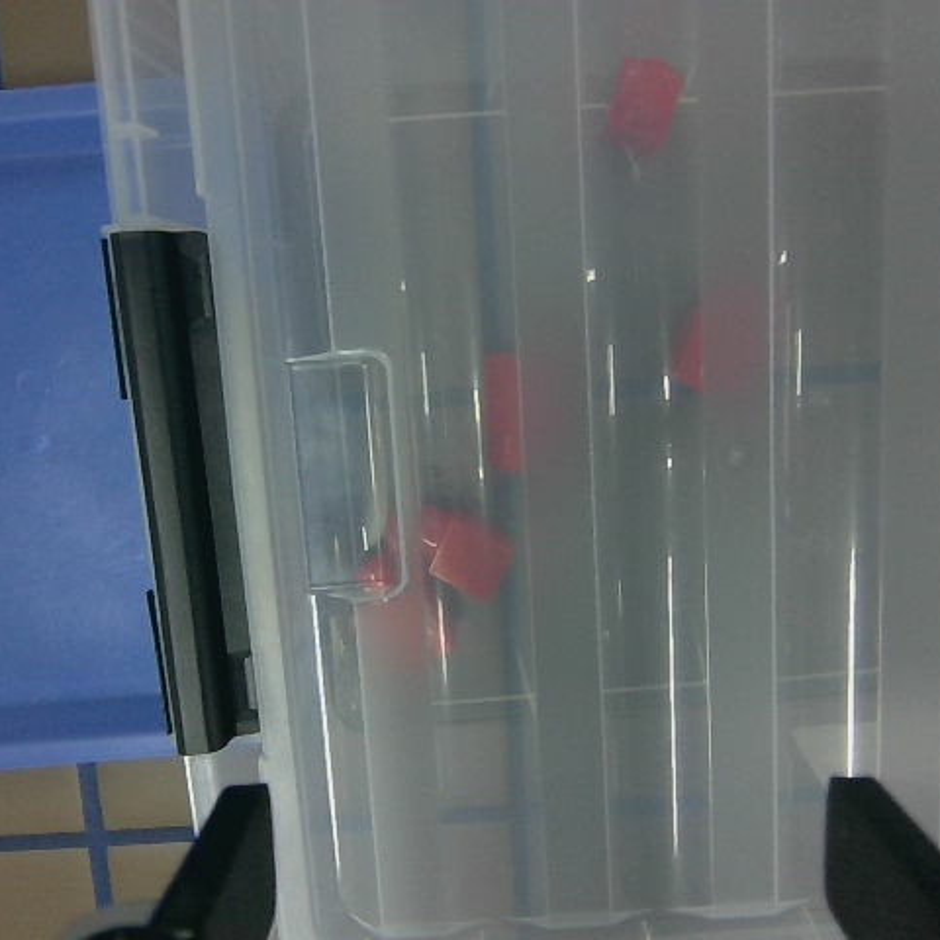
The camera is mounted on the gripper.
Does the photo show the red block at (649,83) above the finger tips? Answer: yes
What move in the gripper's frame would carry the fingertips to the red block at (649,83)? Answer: 6.2cm to the right, 19.9cm up, 25.7cm forward
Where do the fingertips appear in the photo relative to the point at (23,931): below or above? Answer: above
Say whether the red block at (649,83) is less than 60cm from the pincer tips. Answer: yes
